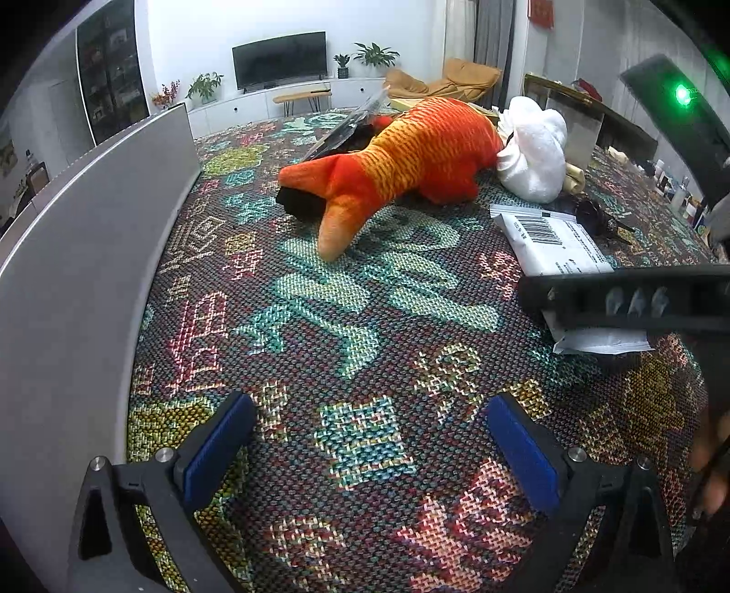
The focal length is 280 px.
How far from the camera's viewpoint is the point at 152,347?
12.6 centimetres

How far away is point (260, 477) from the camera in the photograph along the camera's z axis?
0.301 ft

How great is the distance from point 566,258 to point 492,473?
0.13 metres

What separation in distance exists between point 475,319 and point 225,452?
128mm

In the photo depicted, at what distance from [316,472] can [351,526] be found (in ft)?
0.08

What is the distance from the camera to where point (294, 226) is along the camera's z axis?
0.624 ft

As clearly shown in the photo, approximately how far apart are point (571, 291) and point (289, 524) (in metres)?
0.15

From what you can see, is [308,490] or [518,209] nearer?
[308,490]

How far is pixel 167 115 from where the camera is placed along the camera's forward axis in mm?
167

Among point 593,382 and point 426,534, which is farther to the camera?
point 593,382

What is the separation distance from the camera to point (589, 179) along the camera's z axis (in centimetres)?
29.8

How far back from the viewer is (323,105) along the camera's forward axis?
2036 mm

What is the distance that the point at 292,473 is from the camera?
9.4cm

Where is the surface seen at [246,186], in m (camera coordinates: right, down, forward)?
(-0.120, -0.124, 0.236)

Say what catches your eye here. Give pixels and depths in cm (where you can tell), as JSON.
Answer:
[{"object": "white fluffy plush", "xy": [534, 155], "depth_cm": 18.7}, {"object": "white printed packet", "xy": [557, 237], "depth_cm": 15.3}, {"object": "orange striped fish plush", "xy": [411, 151], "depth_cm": 15.4}, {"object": "patterned woven cloth", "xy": [320, 342], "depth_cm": 13.1}, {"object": "tall grey panel", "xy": [91, 228]}]

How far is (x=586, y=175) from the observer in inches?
12.05

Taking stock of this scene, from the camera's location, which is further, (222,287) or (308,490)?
(222,287)

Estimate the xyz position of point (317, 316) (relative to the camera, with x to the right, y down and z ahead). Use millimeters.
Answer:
(-26, 2, 140)
